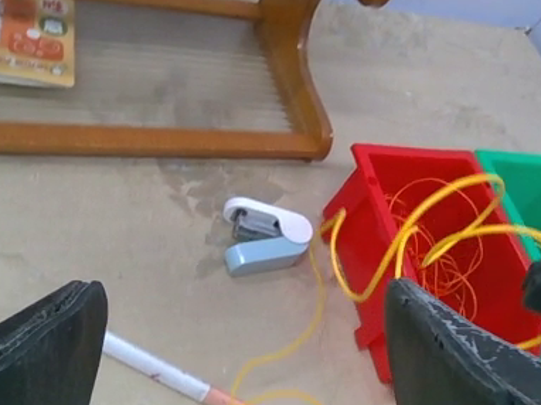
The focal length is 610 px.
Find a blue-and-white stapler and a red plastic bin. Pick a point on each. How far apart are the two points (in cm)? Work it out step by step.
Blue-and-white stapler: at (271, 231), depth: about 44.3 cm
Red plastic bin: at (400, 172), depth: about 47.3 cm
Gap in the image plane: about 10.9 cm
Depth gap = 47.3 - 44.3 = 3.0 cm
Straight-line distance = sqrt(gap in the image plane^2 + depth gap^2) = sqrt(10.9^2 + 3.0^2) = 11.3 cm
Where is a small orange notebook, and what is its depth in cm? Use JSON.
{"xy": [12, 19], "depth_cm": 45.8}
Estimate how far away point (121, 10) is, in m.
0.537
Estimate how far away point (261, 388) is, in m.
0.394
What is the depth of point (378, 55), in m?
0.677
